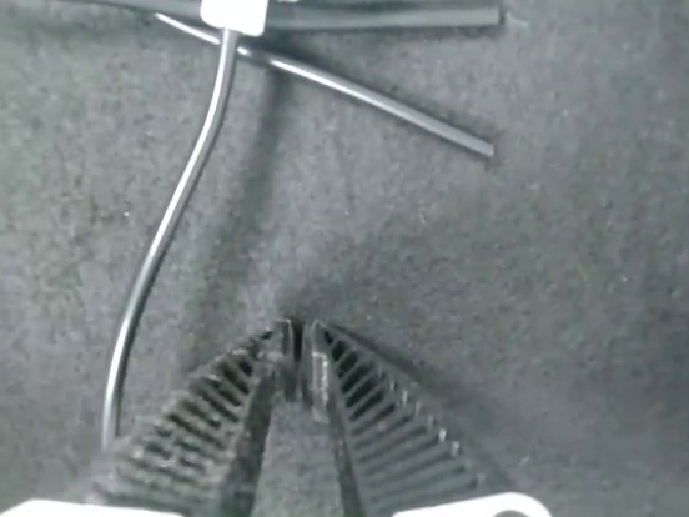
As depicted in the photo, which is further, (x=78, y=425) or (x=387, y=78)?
(x=78, y=425)

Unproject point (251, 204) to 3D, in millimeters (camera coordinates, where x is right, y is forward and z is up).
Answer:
(-19, 117, 11)

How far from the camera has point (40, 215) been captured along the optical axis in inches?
4.64

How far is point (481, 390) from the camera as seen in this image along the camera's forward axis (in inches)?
4.84

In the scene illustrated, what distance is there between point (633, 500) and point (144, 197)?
12.5 centimetres

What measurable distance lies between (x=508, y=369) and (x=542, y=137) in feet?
0.158

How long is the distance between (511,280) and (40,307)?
100 millimetres

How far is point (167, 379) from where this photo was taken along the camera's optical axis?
127 mm

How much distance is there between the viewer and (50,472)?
13.3 centimetres

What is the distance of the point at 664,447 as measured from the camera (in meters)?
0.123

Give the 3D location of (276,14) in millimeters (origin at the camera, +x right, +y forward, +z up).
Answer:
(-12, 103, 44)

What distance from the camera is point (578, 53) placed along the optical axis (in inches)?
4.16

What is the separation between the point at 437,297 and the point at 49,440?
9.5 cm

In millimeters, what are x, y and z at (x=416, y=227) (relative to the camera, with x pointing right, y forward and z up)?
(15, 115, 6)

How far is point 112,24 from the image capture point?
0.354 ft

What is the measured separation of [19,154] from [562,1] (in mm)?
109

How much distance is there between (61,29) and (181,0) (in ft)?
0.085

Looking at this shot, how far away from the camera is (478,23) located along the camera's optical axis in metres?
0.105

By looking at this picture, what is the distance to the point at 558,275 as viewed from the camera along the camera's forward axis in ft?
0.379

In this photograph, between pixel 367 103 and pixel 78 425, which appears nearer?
pixel 367 103
